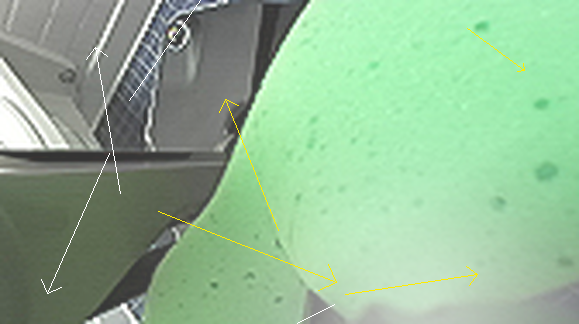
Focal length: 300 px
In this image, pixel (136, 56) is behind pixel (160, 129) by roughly 45.7 centimeters.
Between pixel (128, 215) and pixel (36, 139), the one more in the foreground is pixel (128, 215).
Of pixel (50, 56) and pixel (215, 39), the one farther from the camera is pixel (50, 56).
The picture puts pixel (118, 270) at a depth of 14.6 centimeters.
